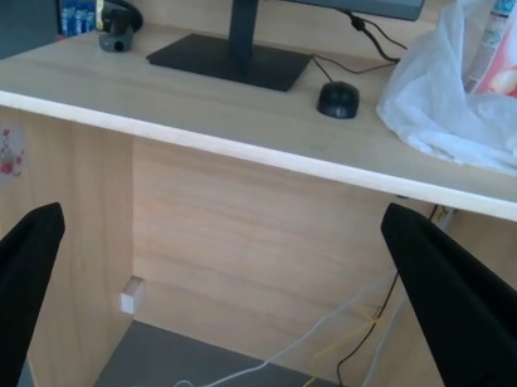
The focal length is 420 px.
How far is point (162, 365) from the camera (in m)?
1.331
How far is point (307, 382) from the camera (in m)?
1.303
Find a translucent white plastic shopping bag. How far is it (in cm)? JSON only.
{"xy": [488, 131], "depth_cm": 42.6}
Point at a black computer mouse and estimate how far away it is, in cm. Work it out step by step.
Location: (337, 104)
Endpoints: (319, 95), (357, 104)
Size in pixels = √((357 − 319)² + (104 − 95)²) = 39 px
Actual size ≈ 4.9 cm
Depth = focal length × actual size / size in pixels = 420 × 4.9 / 39 = 52.8 cm
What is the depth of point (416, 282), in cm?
11.5
